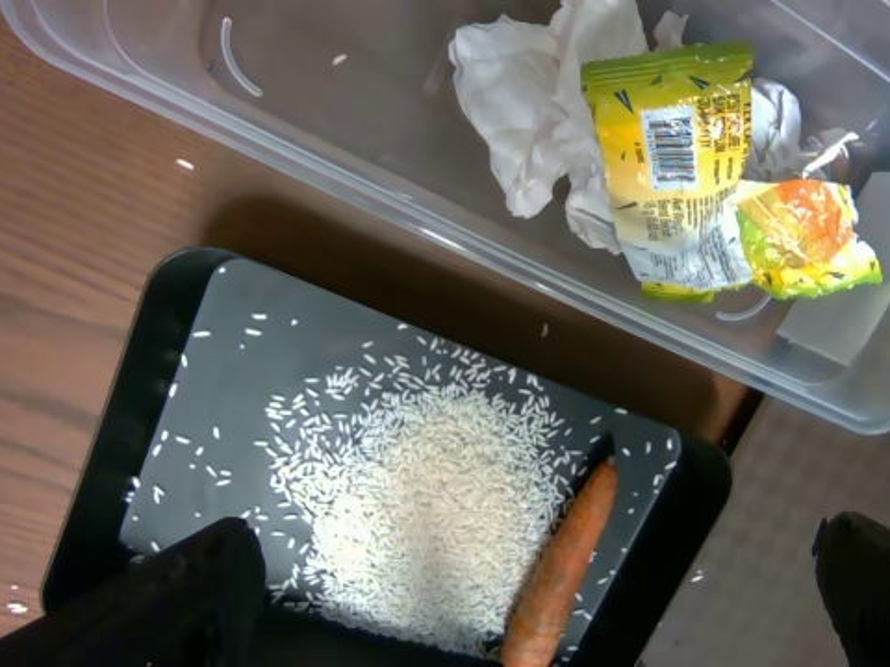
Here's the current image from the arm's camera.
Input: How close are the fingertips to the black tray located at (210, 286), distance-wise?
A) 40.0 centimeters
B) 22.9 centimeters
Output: B
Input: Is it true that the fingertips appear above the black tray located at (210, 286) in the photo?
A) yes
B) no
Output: B
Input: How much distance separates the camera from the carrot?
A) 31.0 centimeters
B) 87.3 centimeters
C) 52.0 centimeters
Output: A
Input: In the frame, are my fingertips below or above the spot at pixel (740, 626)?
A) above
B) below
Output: A
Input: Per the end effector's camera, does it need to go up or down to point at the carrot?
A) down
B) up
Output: A
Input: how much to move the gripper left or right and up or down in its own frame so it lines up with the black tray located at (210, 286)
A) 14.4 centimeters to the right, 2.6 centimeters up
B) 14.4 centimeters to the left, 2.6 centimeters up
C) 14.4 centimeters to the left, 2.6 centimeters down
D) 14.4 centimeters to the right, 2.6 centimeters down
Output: C
